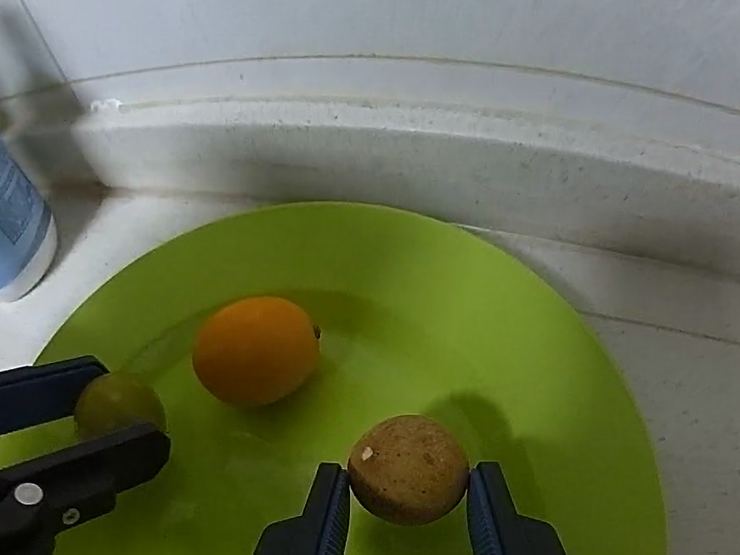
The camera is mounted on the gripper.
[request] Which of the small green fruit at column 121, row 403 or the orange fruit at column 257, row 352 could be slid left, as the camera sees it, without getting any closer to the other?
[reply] The small green fruit.
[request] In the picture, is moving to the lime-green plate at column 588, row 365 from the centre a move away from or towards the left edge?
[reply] Away from.
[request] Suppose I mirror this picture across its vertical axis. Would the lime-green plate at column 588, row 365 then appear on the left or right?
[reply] Left.
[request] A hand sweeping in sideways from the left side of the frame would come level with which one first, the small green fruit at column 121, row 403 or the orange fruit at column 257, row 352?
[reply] The small green fruit.
